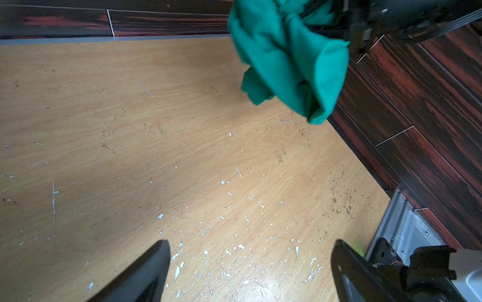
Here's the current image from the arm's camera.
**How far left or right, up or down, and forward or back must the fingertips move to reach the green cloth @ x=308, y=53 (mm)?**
77 millimetres to the right / 93 millimetres up / 154 millimetres forward

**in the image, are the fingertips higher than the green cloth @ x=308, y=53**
no

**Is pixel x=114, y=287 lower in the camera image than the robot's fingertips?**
yes

